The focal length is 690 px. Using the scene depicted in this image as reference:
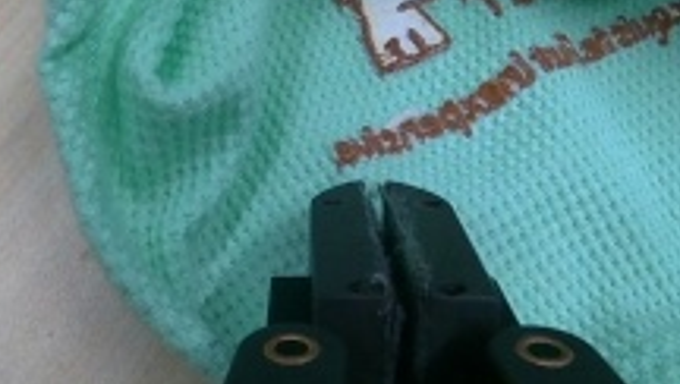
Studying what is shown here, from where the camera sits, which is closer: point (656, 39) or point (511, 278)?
point (511, 278)

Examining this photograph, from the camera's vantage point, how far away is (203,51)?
9.9cm

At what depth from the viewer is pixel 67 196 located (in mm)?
113

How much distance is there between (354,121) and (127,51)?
1.36 inches

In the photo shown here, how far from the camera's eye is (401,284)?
0.08 meters

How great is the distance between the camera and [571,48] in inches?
4.48

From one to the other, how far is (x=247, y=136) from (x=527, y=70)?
4.6cm

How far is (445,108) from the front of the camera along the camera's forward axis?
0.11 meters

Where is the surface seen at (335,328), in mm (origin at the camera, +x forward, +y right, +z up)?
(75, -1, -15)

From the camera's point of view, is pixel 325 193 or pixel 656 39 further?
pixel 656 39

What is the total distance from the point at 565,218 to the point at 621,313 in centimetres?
1.5

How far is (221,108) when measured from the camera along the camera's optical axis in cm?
9.7

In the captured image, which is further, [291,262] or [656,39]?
[656,39]

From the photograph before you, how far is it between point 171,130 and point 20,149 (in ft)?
0.13

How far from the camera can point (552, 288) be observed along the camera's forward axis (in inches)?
3.83

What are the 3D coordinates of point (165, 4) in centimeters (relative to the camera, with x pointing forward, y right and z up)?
(9.9, -2.6, 2.7)

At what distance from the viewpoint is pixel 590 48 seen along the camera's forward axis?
115 millimetres

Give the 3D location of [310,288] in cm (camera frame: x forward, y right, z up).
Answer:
(8.5, -0.4, -1.2)

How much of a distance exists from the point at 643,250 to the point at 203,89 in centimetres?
6.7

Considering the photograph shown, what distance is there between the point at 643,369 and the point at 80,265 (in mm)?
87

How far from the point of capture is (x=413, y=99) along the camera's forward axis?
0.11 metres
